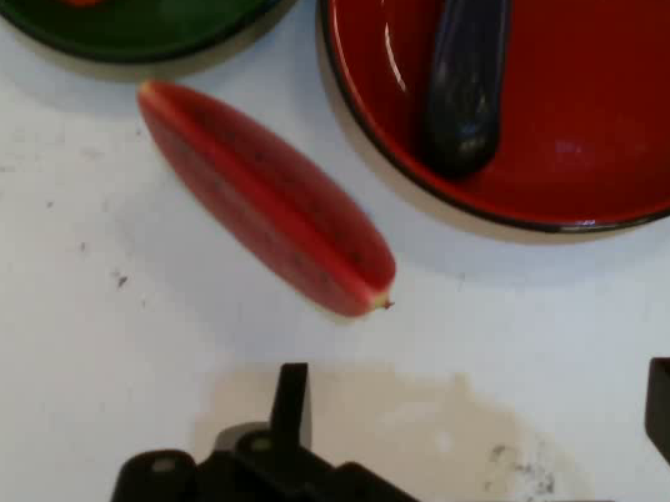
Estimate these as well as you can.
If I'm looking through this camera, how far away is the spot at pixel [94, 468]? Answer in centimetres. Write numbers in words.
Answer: Forty-one centimetres
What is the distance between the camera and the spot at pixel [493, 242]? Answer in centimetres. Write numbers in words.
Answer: Forty centimetres
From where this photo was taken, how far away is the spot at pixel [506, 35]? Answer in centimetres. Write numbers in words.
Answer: Thirty-eight centimetres
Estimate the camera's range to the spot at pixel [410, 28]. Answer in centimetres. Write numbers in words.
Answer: Forty-two centimetres
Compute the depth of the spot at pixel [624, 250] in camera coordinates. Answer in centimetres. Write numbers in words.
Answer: Thirty-nine centimetres
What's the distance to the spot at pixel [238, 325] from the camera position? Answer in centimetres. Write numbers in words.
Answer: Forty-one centimetres
